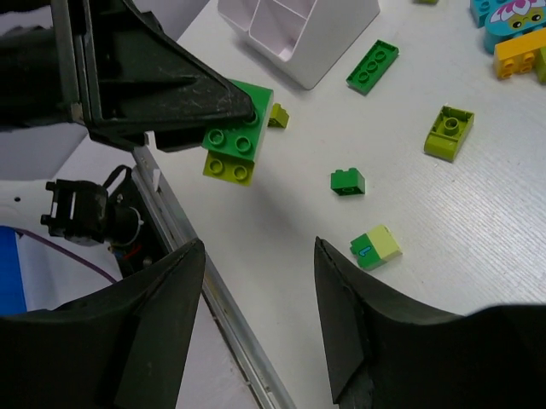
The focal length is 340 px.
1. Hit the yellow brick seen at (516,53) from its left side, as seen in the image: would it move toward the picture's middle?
No
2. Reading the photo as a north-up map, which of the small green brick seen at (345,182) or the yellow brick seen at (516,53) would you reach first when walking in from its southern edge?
The small green brick
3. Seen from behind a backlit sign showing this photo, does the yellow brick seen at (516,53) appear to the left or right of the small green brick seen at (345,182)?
Left
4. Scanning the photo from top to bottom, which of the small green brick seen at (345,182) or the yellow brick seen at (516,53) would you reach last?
The small green brick
